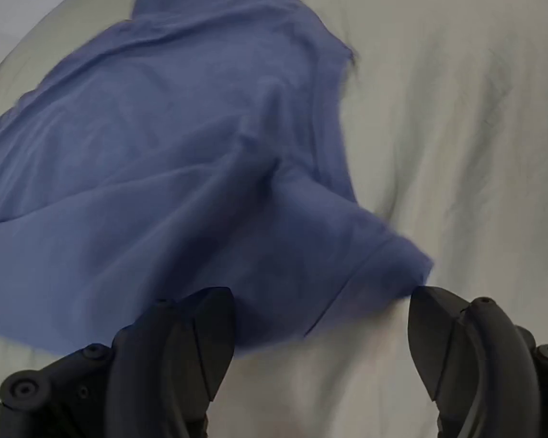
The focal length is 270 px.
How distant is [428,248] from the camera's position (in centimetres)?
12.1

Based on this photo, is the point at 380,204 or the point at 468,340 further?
the point at 380,204

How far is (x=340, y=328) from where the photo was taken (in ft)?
0.52

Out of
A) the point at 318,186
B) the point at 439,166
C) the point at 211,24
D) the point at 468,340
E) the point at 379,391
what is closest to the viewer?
the point at 468,340

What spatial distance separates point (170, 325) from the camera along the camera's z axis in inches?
3.69

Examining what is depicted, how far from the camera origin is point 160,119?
236mm

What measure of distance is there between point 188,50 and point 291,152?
0.13 metres

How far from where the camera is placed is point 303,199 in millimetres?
178

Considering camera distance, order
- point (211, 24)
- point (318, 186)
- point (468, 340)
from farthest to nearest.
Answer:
1. point (211, 24)
2. point (318, 186)
3. point (468, 340)

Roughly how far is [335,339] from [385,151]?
0.386 ft

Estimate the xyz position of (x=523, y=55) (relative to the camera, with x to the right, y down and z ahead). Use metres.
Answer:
(0.210, -0.134, 0.132)

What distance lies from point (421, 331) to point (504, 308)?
0.05 m

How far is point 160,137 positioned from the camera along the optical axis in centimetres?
22.7

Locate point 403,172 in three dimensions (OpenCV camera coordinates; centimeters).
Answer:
(7.0, -2.4, 13.5)

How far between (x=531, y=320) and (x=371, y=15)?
0.26 meters

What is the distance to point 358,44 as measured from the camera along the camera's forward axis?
170 mm

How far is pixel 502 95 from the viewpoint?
13.0 cm

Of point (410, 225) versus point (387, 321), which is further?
point (387, 321)

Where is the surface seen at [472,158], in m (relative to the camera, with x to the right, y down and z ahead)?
(0.114, -0.032, 0.126)

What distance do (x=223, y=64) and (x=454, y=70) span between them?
0.581ft

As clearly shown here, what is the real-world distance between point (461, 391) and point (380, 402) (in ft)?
0.16

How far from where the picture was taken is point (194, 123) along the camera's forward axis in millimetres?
221

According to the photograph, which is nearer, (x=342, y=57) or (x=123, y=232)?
(x=342, y=57)
